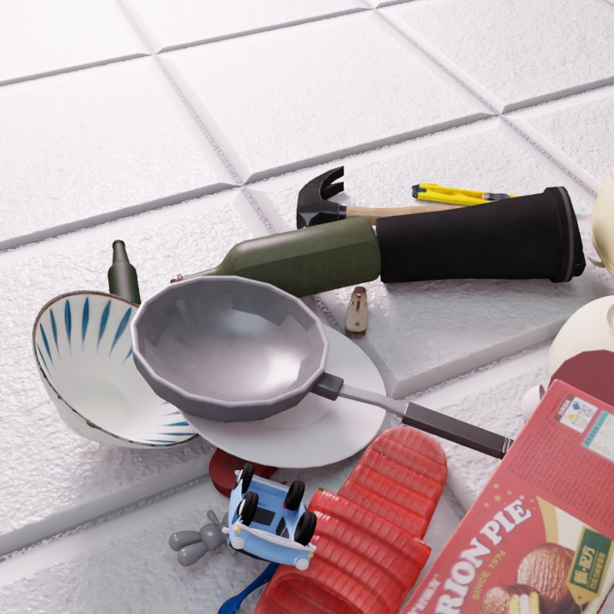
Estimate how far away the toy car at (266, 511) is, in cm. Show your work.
Edges: (228, 505), (314, 528)
Physical size across the line of sight ≈ 6.6 cm
Size in pixels = √((314 − 228)² + (528 − 505)²) = 89 px
Focal length ≈ 780 px
Distance = focal length × physical size / size in pixels = 780 × 6.6 / 89 = 57.8 cm
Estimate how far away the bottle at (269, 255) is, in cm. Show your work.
Edges: (177, 279), (376, 238)
Physical size across the line of sight ≈ 21.2 cm
Size in pixels = √((376 − 177)² + (279 − 238)²) = 203 px
Distance = focal length × physical size / size in pixels = 780 × 21.2 / 203 = 81.5 cm
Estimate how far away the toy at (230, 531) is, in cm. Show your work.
Edges: (169, 545), (316, 548)
Physical size across the line of sight ≈ 12.1 cm
Size in pixels = √((316 − 169)² + (548 − 545)²) = 147 px
Distance = focal length × physical size / size in pixels = 780 × 12.1 / 147 = 64.2 cm
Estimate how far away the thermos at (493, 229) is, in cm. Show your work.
Edges: (380, 268), (580, 232)
Physical size across the line of sight ≈ 22.4 cm
Size in pixels = √((580 − 380)² + (268 − 232)²) = 203 px
Distance = focal length × physical size / size in pixels = 780 × 22.4 / 203 = 86.1 cm
